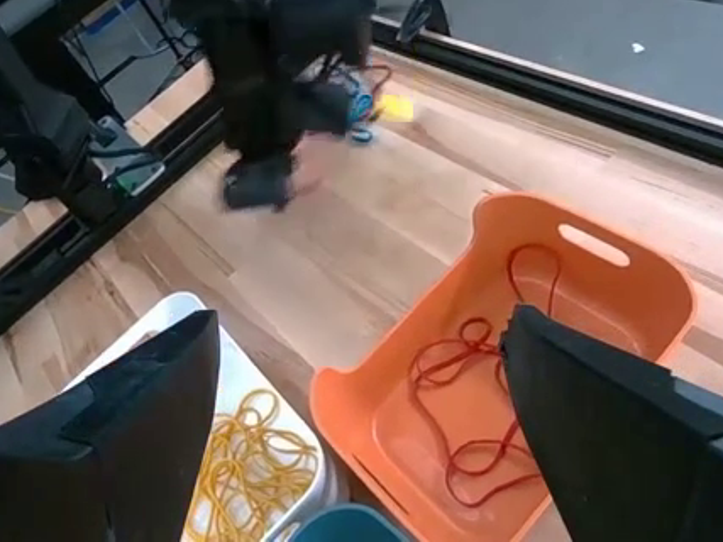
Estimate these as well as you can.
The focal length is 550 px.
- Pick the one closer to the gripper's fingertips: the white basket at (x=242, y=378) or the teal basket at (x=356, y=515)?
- the teal basket
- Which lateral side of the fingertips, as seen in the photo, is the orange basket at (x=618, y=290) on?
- right
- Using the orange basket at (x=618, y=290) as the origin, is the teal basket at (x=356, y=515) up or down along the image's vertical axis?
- down
